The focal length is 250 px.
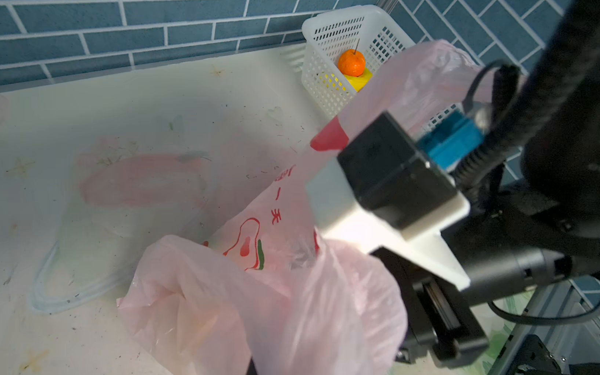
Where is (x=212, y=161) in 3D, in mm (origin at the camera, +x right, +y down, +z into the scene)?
(-145, -38, 392)

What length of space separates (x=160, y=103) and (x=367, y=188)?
0.423 metres

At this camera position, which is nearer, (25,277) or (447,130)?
(447,130)

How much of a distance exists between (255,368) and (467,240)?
13.3 centimetres

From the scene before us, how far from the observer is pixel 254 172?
0.420 metres

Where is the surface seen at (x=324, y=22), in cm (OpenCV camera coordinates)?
(4.6, -30.7, 51.4)

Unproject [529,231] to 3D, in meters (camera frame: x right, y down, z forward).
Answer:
(0.105, 0.019, 0.128)

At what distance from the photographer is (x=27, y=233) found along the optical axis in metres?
0.256

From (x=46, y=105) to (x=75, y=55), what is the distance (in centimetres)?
8.8

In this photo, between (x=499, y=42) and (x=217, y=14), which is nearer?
(x=217, y=14)

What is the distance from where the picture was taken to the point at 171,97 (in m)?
0.404

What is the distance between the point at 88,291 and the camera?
0.860ft

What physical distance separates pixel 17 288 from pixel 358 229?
377mm

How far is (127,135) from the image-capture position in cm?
34.9

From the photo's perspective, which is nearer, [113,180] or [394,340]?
[394,340]

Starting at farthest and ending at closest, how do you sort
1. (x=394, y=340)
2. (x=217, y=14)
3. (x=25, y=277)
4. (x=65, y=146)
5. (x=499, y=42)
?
(x=499, y=42)
(x=217, y=14)
(x=65, y=146)
(x=25, y=277)
(x=394, y=340)

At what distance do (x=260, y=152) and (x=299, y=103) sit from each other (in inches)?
6.12

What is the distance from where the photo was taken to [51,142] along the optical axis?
0.988 ft

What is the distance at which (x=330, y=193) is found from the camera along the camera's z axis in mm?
88

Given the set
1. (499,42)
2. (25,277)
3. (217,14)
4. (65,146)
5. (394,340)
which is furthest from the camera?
(499,42)

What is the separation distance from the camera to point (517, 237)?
137 mm

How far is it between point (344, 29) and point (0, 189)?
645 millimetres

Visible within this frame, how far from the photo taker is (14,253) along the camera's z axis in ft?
0.802
